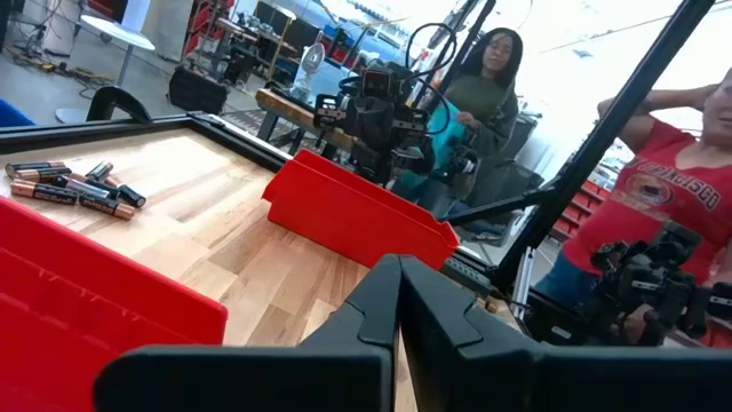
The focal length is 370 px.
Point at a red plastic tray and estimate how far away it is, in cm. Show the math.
Position in the image: (332, 206)
Edges: (274, 177), (443, 262)
Size in the image = sqrt((443 - 274)^2 + (262 - 177)^2) = 189 px
Physical size: about 28.1 cm
Distance from the camera = focal length * physical size / size in the image = 370 * 28.1 / 189 = 55.0 cm
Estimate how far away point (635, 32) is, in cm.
403.3
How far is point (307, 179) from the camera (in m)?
0.53
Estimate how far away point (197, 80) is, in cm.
374.1
